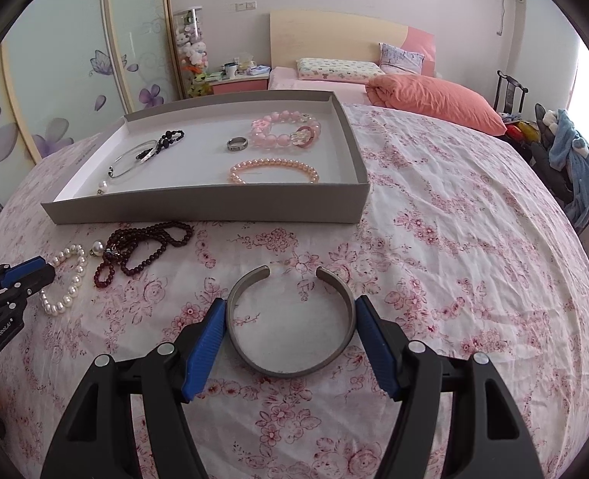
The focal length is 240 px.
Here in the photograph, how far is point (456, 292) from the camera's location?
0.13 m

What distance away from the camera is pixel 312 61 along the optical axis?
56.34 inches

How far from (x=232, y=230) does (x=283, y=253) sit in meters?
0.04

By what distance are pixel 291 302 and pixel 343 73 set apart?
5.678ft

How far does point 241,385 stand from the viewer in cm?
9.7

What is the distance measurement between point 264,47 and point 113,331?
2.21m

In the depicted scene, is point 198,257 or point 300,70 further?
point 300,70

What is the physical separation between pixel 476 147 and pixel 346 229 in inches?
11.86

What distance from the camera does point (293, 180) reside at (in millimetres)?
189

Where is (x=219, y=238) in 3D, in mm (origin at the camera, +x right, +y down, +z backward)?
(-50, 0, -154)

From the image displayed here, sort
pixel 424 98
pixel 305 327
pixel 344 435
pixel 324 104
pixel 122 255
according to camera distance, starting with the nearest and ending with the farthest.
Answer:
pixel 344 435 → pixel 305 327 → pixel 122 255 → pixel 324 104 → pixel 424 98

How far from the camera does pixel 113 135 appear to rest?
0.833 ft

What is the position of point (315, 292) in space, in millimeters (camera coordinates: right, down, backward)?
(12, 29, -130)

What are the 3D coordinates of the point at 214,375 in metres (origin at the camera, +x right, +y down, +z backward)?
(-0.040, 0.068, -0.100)

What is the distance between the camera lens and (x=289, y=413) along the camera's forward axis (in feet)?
0.29

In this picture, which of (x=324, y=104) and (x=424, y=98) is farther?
(x=424, y=98)

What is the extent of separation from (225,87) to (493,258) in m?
1.97

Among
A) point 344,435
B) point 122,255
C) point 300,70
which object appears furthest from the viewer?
point 300,70

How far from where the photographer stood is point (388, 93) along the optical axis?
2.941 feet

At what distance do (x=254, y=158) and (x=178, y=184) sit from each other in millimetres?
74

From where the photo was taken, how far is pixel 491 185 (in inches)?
8.06

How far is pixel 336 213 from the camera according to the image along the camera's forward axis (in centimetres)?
15.2

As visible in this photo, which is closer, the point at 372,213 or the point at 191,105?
the point at 372,213
